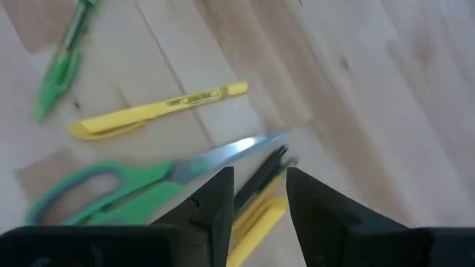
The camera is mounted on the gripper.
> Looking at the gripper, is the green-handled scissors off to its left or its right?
left
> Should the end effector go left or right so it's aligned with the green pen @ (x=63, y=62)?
left
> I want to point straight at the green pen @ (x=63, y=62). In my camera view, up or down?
up
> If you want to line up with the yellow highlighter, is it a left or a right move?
left
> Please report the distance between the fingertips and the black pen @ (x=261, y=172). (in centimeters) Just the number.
8.8
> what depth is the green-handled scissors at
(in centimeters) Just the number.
17.6
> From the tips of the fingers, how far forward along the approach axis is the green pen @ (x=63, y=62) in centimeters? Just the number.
8.8
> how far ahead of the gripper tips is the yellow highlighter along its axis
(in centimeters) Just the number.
8.4
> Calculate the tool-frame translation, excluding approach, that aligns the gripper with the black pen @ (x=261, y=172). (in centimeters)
right by 0.8 and down by 4.1
